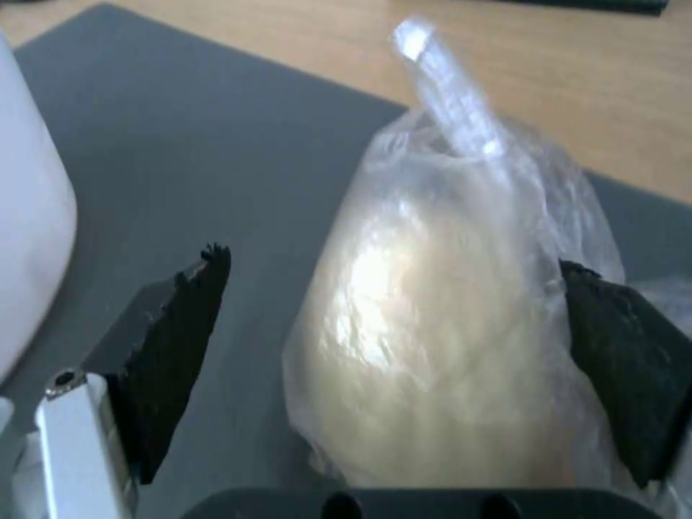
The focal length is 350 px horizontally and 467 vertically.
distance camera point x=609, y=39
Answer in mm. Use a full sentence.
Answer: Point x=609, y=39 appears at a camera distance of 226 millimeters.
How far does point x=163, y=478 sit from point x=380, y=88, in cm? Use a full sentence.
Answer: Between point x=380, y=88 and point x=163, y=478, the distance is 19.3 centimeters.
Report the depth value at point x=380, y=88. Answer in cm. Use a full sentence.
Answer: Point x=380, y=88 is at a depth of 22.5 centimeters.
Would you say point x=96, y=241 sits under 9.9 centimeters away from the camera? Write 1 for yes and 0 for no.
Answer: 0
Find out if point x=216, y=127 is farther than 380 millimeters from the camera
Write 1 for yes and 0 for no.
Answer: 0
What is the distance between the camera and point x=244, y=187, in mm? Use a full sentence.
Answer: The z-distance from the camera to point x=244, y=187 is 189 millimeters.
